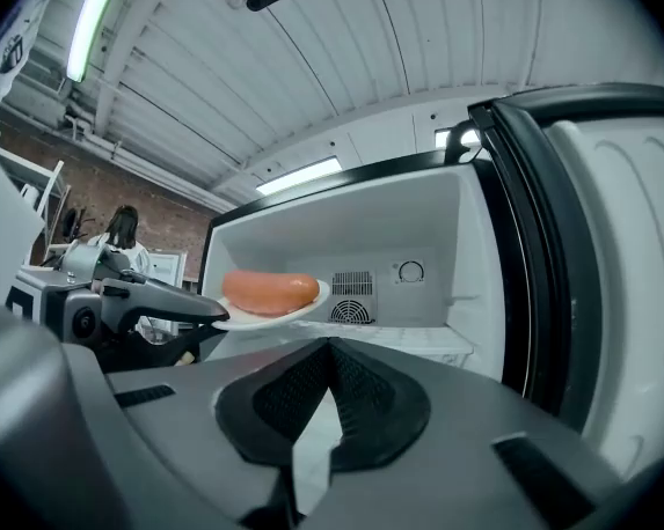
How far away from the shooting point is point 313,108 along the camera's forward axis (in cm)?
133.2

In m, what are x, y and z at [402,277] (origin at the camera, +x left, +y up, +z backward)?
(-0.130, -0.023, -0.311)

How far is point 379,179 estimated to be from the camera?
14.9cm

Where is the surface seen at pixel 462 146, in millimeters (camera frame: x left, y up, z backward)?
(-112, 99, -110)

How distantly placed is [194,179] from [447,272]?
3.50 metres

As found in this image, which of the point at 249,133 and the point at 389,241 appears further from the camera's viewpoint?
the point at 249,133

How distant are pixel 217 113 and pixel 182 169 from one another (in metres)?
1.35

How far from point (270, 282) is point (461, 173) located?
19.8cm

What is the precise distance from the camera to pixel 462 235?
0.14 m

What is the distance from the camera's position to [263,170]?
2206 millimetres

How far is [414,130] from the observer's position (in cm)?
150.0

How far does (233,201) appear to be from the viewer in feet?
9.74

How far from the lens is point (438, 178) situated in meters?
0.13

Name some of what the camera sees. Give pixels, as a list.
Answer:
- shelf [418,330]

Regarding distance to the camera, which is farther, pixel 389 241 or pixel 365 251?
pixel 365 251

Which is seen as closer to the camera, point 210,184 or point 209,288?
point 209,288

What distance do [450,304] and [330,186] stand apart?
0.21 meters

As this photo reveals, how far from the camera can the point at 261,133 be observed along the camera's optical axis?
159.5cm
